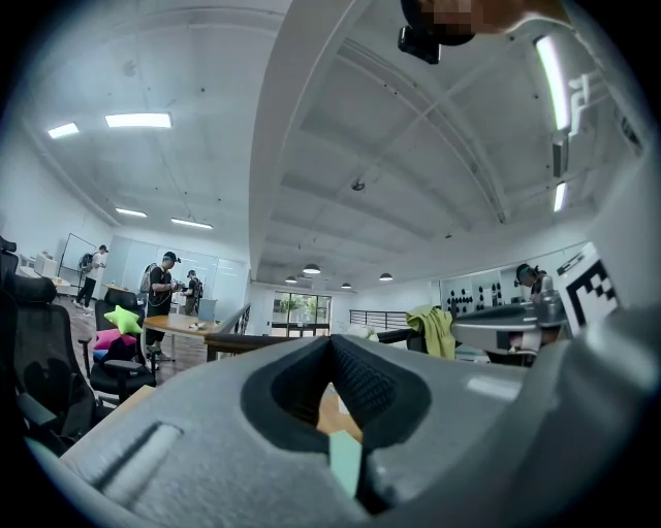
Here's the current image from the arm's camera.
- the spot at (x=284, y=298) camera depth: 7.105 m
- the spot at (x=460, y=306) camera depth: 5.187 m
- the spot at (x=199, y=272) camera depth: 3.814 m
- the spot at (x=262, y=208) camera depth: 1.652 m
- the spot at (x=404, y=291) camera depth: 6.250 m
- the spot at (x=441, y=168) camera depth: 2.319 m
